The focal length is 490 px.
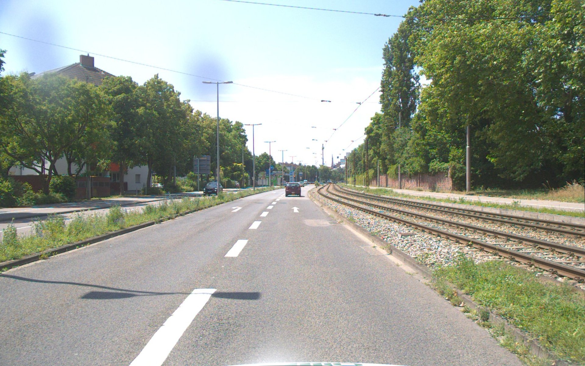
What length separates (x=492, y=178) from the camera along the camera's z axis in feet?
142

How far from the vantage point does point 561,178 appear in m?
36.9

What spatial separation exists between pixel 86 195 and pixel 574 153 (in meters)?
42.8

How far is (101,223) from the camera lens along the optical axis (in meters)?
13.5

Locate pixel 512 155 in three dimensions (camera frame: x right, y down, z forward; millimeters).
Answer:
(16226, -1779, 37056)

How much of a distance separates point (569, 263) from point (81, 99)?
38.3 m

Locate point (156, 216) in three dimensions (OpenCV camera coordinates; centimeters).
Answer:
(-546, 135, 1906)

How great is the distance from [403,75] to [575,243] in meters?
62.9

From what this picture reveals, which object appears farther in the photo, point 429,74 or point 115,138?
point 115,138

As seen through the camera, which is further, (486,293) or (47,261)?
(47,261)

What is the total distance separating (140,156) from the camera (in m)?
63.4

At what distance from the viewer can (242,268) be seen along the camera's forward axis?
8631 millimetres

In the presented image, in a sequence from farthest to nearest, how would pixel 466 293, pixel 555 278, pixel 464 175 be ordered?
pixel 464 175 → pixel 555 278 → pixel 466 293

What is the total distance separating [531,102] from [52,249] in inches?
1372

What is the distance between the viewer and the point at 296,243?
40.5 ft

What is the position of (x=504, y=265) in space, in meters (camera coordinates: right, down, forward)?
(3.10, 1.22, 7.34)

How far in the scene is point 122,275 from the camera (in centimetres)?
803

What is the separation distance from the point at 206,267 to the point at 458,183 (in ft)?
125

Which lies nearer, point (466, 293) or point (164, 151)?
point (466, 293)

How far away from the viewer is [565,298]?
17.7 ft

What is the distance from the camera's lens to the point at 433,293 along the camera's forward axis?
6.82 m

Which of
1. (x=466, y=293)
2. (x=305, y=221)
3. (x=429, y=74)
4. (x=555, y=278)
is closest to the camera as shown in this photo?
(x=466, y=293)

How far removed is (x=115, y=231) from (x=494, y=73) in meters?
25.6
